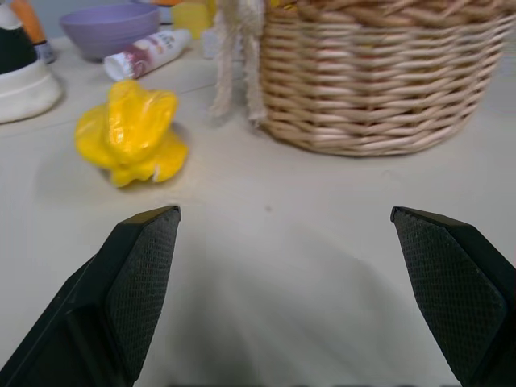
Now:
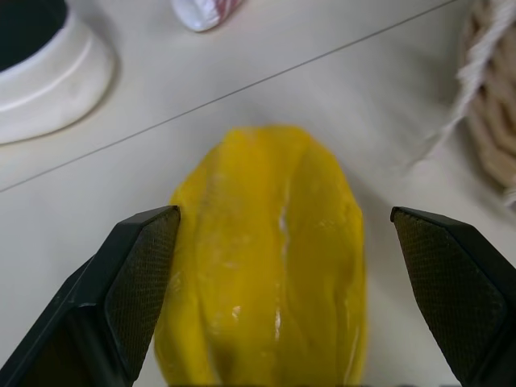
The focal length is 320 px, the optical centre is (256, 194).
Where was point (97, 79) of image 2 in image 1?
[50, 95]
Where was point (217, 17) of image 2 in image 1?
[132, 73]
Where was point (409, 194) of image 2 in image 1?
[216, 129]
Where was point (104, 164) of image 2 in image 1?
[48, 131]
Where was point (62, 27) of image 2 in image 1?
[35, 61]
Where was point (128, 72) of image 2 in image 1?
[71, 98]
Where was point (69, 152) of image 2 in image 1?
[23, 128]
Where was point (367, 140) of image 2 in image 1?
[202, 115]
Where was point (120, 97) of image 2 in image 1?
[63, 107]
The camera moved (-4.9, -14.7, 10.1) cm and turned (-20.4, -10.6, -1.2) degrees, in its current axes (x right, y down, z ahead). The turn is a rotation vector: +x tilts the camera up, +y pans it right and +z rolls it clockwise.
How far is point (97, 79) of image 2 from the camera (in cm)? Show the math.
Same point in image 1: (50, 95)
Lens distortion: small
With the camera's turn undone = (50, 95) rotated by (20.4, 10.6, 1.2) degrees = (100, -37)
Disparity in y = -37 - 79 = -116 px
Pixels from centre = -37 - 194 = -231 px
Depth = (focal length * move down - pixels from centre * move ahead) / disparity = (320 * (-14.7) - (-231) * 10.1) / (-116) = (-4704 - (-2333.1)) / (-116) = -2370.9 / (-116) = 20.4 cm
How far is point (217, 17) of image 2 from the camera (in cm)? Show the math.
Same point in image 1: (132, 73)
Lens distortion: small
With the camera's turn undone = (132, 73) rotated by (20.4, 10.6, 1.2) degrees = (181, -75)
Disparity in y = -75 - 17 = -92 px
Pixels from centre = -75 - 194 = -269 px
Depth = (focal length * move down - pixels from centre * move ahead) / disparity = (320 * (-14.7) - (-269) * 10.1) / (-92) = (-4704 - (-2716.9)) / (-92) = -1987.1 / (-92) = 21.6 cm
